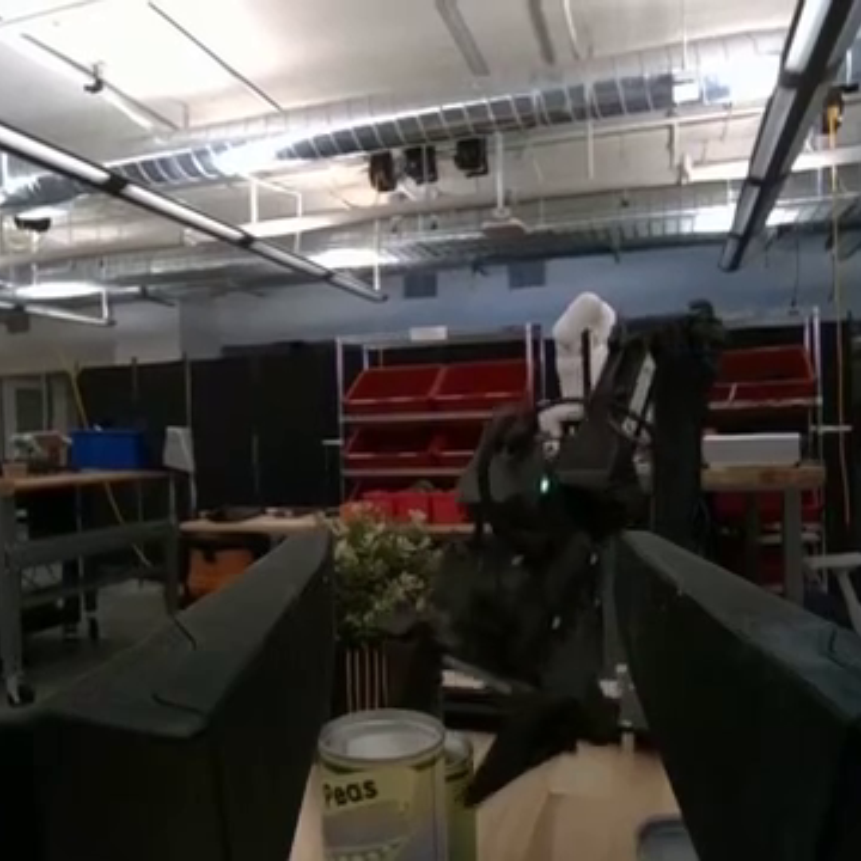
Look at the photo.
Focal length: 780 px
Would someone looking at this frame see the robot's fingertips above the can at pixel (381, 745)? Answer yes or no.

Yes.

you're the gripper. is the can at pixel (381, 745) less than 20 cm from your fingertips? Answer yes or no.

No.

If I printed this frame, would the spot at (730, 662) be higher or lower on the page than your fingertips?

Lower.

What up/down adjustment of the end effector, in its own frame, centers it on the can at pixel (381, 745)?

Down 22.6 cm.

